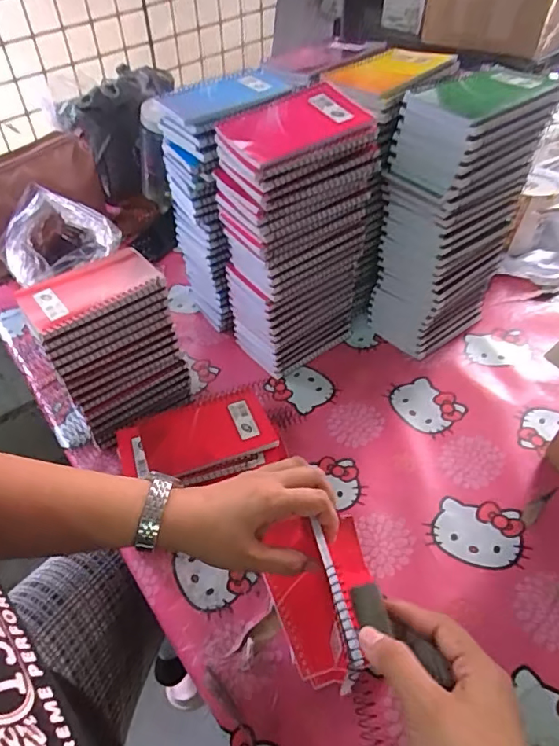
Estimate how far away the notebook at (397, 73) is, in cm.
54.7
